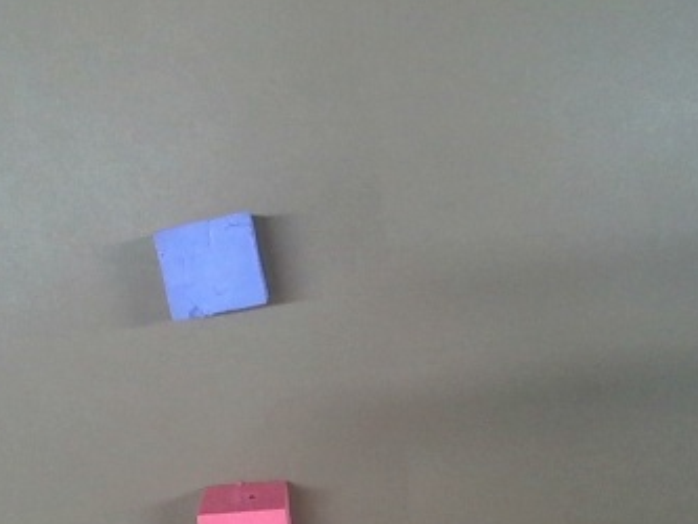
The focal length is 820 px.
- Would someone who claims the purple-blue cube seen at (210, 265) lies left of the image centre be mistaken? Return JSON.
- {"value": "no"}
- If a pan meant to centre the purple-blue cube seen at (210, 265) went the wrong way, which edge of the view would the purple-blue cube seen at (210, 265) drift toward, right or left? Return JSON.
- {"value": "left"}
